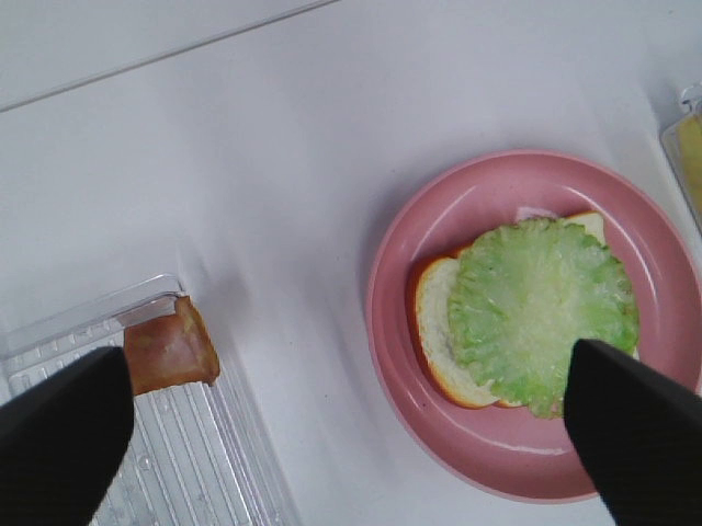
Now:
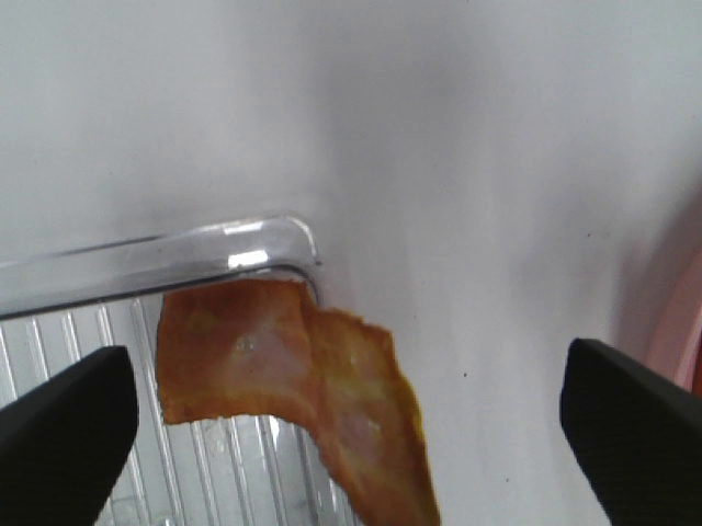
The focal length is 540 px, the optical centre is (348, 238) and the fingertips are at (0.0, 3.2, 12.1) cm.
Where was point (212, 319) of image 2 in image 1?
[149, 339]
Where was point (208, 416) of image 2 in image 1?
[155, 389]
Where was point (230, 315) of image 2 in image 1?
[158, 335]
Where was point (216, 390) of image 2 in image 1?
[158, 375]
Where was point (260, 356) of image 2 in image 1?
[177, 353]
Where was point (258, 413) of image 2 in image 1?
[181, 383]
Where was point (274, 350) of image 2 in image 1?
[184, 349]
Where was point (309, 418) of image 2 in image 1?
[206, 376]
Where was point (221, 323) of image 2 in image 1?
[154, 340]
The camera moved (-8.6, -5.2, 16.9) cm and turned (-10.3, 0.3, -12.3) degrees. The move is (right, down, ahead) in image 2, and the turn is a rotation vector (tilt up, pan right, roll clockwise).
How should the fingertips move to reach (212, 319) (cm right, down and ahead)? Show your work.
Match in image 1: (149, 339)
Lens distortion: small
Corrected for the turn = (149, 339) rotated by (10.3, -0.3, 12.3) degrees = (141, 197)
Shift in y = 197 - 319 = -122 px
Pixels from centre = 197 - 238 = -41 px
Depth = (focal length * move down - pixels from centre * move ahead) / shift = (540 * (-5.2) - (-41) * 16.9) / (-122) = (-2808 - (-692.9)) / (-122) = -2115.1 / (-122) = 17.3 cm
Right of the camera = (x - centre x) * depth / focal length = (212 - 348) * 17.3 / 540 = -4.4 cm
Down from the camera = (y - centre y) * depth / focal length = (319 - 238) * 17.3 / 540 = 2.6 cm
From the fingertips = (right, down, depth) - fingertips = (-4.4, 2.6, 17.3) - (0.0, 3.2, 12.1) = (-4.4, -0.6, 5.2) cm
Would the fingertips close on that exact spot? no
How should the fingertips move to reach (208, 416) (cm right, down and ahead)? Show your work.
Match in image 1: (155, 389)
Lens distortion: small
Corrected for the turn = (155, 389) rotated by (10.3, -0.3, 12.3) degrees = (140, 246)
Shift in y = 246 - 416 = -170 px
Pixels from centre = 246 - 238 = 8 px
Depth = (focal length * move down - pixels from centre * move ahead) / shift = (540 * (-5.2) - 8 * 16.9) / (-170) = (-2808 - 135.2) / (-170) = -2943.2 / (-170) = 17.3 cm
Right of the camera = (x - centre x) * depth / focal length = (208 - 348) * 17.3 / 540 = -4.5 cm
Down from the camera = (y - centre y) * depth / focal length = (416 - 238) * 17.3 / 540 = 5.7 cm
From the fingertips = (right, down, depth) - fingertips = (-4.5, 5.7, 17.3) - (0.0, 3.2, 12.1) = (-4.5, 2.5, 5.2) cm
Would the fingertips close on that exact spot? no
